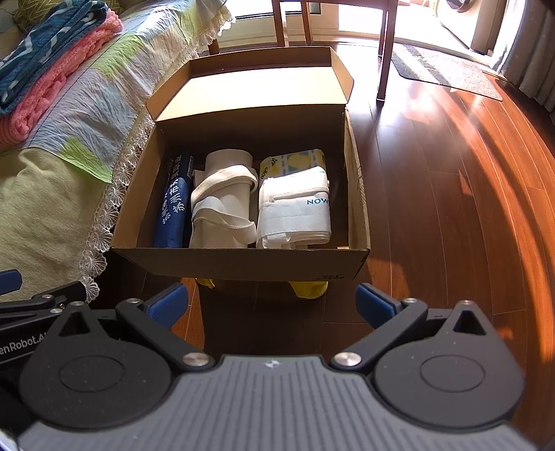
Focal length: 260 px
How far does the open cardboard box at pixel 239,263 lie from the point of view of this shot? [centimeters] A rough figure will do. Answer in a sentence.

From the viewpoint of this photo, the open cardboard box at pixel 239,263 is 29 centimeters away.

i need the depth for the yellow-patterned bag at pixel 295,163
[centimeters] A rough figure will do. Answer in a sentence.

The camera sees the yellow-patterned bag at pixel 295,163 at a depth of 37 centimeters.

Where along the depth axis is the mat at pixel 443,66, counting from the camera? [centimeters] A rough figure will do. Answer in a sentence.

In this image, the depth of the mat at pixel 443,66 is roughly 86 centimeters.

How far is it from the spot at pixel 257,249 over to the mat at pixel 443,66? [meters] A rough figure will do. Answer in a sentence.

The distance from the spot at pixel 257,249 to the mat at pixel 443,66 is 1.29 meters.

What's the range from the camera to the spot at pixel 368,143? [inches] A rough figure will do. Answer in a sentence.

From the lens, the spot at pixel 368,143 is about 26 inches away.

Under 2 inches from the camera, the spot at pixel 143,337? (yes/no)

no

